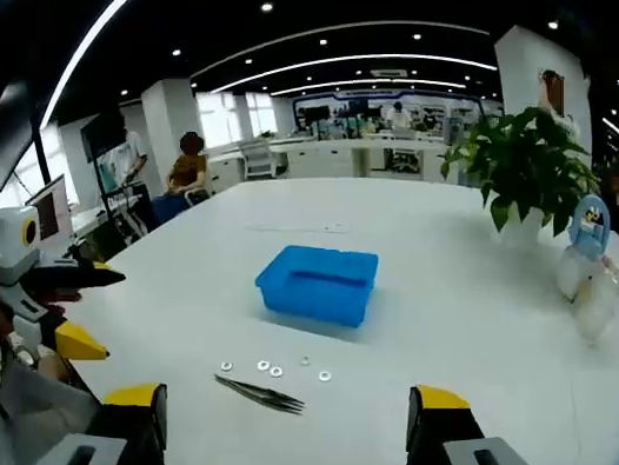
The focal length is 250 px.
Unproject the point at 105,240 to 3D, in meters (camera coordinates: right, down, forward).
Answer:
(-2.196, 0.006, 2.033)

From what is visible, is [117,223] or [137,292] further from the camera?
[117,223]

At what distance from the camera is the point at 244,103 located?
5505 millimetres

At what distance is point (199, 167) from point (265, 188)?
1519 mm

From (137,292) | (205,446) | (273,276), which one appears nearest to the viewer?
(205,446)

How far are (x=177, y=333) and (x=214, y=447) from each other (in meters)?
0.207

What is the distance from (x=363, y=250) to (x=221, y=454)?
443mm

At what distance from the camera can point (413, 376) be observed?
0.238m

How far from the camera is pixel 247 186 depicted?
1.173 m

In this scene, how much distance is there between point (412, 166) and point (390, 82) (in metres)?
2.261

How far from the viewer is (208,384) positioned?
24.6cm

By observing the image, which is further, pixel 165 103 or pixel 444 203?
pixel 165 103

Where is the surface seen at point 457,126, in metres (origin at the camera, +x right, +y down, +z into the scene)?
(1.760, -1.308, 2.390)

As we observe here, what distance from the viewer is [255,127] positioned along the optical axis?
18.862 feet

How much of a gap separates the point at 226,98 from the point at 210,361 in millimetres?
6200

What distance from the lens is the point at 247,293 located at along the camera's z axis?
0.413m

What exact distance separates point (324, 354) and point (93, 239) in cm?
301.4

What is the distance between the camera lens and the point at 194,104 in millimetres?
3997

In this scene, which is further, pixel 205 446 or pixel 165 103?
pixel 165 103

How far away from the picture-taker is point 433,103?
4603mm

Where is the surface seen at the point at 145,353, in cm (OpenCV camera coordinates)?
(-25.1, 18.0, 28.7)

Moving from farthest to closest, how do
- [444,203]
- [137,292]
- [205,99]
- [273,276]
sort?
[205,99]
[444,203]
[137,292]
[273,276]

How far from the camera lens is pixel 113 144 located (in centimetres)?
141.8
